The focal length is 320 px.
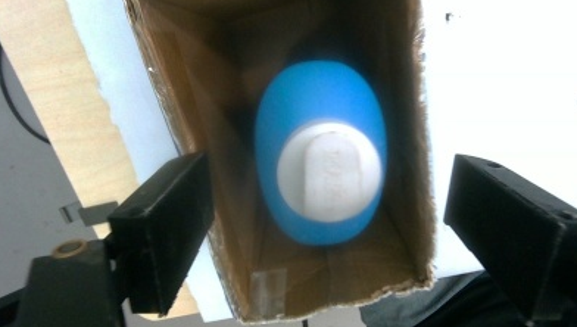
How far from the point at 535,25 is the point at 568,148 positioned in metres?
0.12

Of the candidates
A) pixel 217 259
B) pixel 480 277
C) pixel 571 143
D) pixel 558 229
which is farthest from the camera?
pixel 480 277

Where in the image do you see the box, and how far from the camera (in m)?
(190, 122), 0.129 m

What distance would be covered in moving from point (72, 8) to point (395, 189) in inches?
11.34

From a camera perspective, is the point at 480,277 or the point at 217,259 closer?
the point at 217,259

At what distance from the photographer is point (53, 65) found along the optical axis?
0.921 ft

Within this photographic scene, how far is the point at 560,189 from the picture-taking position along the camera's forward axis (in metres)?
0.30

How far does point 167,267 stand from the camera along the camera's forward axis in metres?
0.08

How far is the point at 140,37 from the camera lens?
0.11m

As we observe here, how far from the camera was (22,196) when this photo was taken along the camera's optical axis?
100.4 centimetres

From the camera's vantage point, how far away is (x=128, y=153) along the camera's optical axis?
30.5 centimetres

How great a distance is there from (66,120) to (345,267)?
283 millimetres

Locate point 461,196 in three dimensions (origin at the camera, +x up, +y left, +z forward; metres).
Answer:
(-0.010, -0.052, 0.093)

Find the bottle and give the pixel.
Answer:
(320, 183)

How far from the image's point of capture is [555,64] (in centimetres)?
26.3

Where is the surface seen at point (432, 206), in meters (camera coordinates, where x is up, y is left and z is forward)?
(-0.018, -0.060, 0.131)

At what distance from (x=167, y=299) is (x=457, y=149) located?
0.28 metres

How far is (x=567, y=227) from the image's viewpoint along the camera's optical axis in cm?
6.1

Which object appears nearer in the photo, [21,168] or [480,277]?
[480,277]
